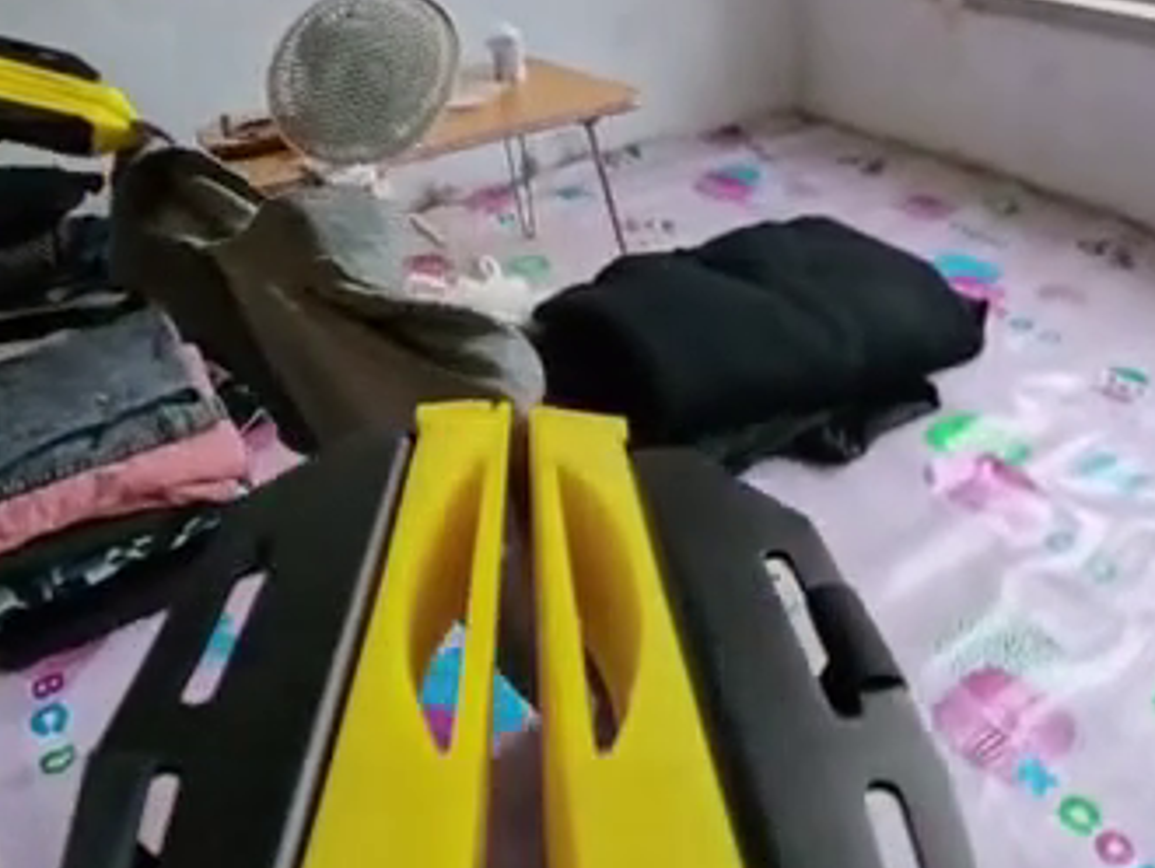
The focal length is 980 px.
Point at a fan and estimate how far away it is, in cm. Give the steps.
Pixel: (355, 82)
Edges: (301, 14), (422, 135)
Span in the image = sqrt((422 - 301)^2 + (135 - 14)^2) = 171 px
Real span: about 21.5 cm
Distance = focal length * real span / span in the image = 980 * 21.5 / 171 = 123.2 cm
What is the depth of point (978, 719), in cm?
81.2
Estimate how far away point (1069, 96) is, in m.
1.730
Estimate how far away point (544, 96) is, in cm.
149.3
